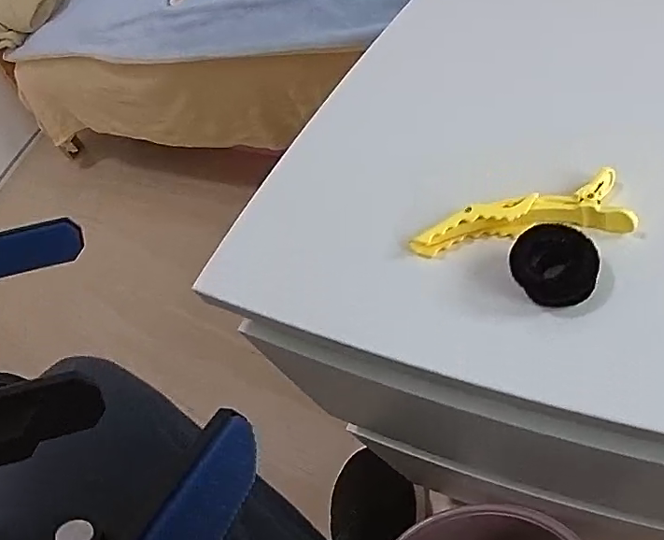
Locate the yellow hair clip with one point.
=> (522, 220)
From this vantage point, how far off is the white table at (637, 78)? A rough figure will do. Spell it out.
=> twenty-nine centimetres
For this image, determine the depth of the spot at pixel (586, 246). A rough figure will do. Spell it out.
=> twenty-two centimetres
